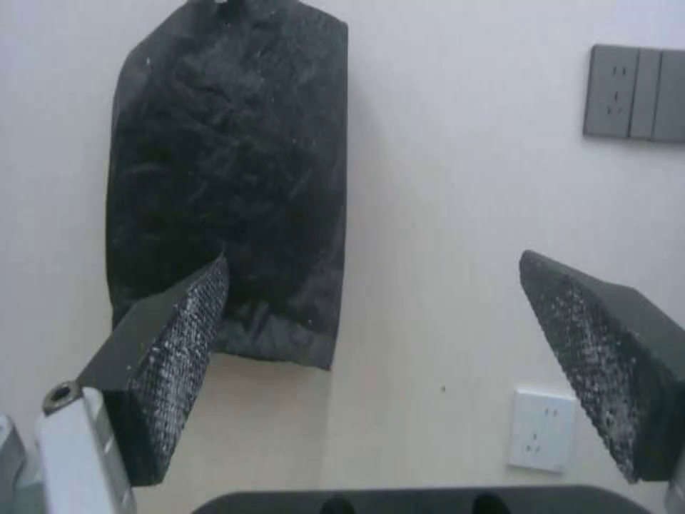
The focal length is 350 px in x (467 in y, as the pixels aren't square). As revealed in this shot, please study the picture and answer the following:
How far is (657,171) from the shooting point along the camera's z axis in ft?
1.449

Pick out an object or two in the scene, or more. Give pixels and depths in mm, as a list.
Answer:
- sheaf (228, 163): 402 mm

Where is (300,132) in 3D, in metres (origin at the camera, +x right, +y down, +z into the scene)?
(-0.050, -0.105, 0.392)

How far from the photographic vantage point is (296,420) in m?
0.510

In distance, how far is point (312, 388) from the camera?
0.504 m

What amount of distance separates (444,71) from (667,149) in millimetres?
294

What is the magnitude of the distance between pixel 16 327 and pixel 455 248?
2.059ft

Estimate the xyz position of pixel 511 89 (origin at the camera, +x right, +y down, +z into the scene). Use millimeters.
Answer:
(211, -158, 435)

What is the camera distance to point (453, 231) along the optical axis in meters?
0.462

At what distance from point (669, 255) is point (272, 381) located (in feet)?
1.818

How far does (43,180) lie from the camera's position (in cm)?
46.0

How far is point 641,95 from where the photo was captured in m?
0.427

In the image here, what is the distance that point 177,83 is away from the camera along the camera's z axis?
39.9 cm

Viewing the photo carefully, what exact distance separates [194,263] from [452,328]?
34.4 centimetres

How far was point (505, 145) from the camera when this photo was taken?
1.460ft
